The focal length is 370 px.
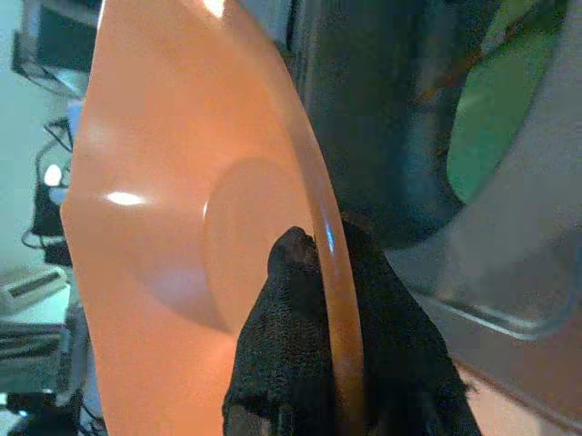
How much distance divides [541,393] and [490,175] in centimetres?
7.7

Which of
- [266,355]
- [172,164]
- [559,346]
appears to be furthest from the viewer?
[172,164]

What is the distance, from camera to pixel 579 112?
0.109m

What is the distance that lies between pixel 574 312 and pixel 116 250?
0.215 m

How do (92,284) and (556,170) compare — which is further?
(92,284)

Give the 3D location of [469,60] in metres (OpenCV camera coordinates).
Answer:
(0.206, -0.185, 0.423)

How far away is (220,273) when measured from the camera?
0.196 meters

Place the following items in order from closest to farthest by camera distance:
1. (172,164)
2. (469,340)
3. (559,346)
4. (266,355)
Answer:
(266,355) < (559,346) < (469,340) < (172,164)

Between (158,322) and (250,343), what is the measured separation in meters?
0.165

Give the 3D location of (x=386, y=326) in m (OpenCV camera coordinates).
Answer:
(0.016, 0.018, 0.061)

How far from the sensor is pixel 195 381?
0.642 feet

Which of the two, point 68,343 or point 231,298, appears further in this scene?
point 68,343

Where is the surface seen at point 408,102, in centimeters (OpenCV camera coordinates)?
(15.5, -15.7, 48.9)

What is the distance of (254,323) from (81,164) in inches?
6.91

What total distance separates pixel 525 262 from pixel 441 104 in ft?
1.287

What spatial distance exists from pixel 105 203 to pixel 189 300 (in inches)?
2.93

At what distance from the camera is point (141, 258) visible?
0.213 meters

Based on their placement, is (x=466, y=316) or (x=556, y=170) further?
(x=466, y=316)

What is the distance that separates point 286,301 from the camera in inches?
2.56

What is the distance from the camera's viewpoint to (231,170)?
0.174 meters

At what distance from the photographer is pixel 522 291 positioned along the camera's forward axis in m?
0.121

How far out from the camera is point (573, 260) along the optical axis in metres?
0.105

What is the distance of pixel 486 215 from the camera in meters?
0.142
